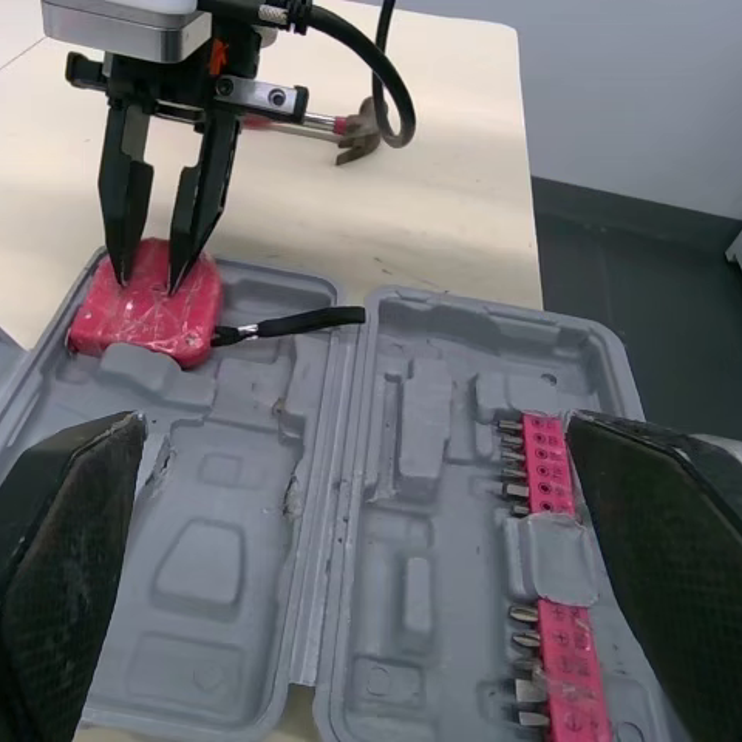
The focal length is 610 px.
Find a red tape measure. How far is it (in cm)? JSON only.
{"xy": [135, 325], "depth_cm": 25.5}
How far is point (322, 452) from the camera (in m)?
0.22
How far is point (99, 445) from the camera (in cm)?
8.0
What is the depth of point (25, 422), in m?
0.23
